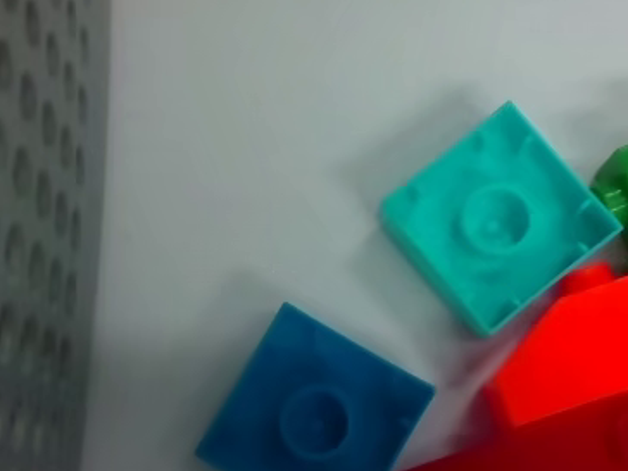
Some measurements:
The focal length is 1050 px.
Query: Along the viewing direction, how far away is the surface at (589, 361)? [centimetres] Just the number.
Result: 18.5
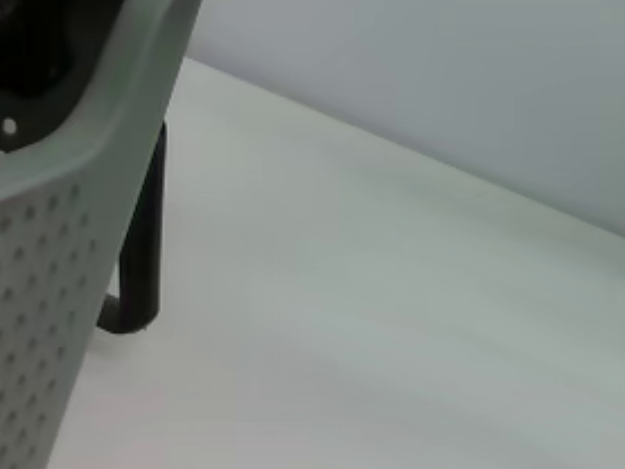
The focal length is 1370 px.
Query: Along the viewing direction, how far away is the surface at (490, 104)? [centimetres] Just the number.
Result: 88.4
